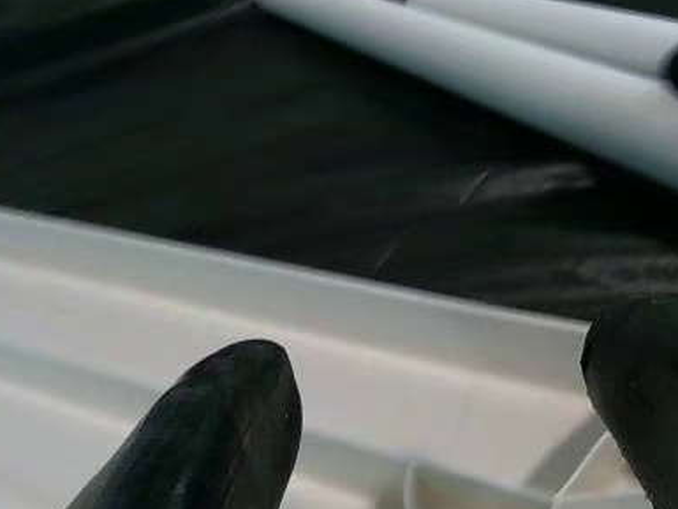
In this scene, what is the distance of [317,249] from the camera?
25.3 cm

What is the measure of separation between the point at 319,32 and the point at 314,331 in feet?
0.64

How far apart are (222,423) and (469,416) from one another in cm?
12.5

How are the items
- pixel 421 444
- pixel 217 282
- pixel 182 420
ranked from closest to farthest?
pixel 182 420 → pixel 421 444 → pixel 217 282

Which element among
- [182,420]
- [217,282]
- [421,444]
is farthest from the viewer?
[217,282]

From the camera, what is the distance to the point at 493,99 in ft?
0.95

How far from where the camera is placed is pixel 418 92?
313 millimetres

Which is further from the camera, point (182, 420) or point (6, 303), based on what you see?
point (6, 303)

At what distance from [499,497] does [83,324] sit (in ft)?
0.51

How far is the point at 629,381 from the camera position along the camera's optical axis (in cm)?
8.9

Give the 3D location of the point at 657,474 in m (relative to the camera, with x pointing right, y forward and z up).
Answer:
(0.038, 0.081, -0.026)

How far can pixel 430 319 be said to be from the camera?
0.21 meters

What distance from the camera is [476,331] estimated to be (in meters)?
0.20

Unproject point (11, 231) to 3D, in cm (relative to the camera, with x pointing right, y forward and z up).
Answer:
(-12.2, 27.4, 0.8)

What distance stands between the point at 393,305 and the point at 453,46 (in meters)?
0.14

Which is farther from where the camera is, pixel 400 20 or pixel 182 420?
pixel 400 20

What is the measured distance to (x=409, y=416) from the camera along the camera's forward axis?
192 millimetres

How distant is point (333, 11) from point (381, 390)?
217 millimetres

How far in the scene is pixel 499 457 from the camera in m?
0.18

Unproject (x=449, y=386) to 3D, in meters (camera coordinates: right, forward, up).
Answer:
(0.031, 0.196, -0.037)

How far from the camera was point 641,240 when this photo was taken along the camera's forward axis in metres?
0.23

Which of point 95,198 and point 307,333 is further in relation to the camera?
point 95,198

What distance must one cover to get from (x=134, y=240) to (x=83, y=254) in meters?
0.02
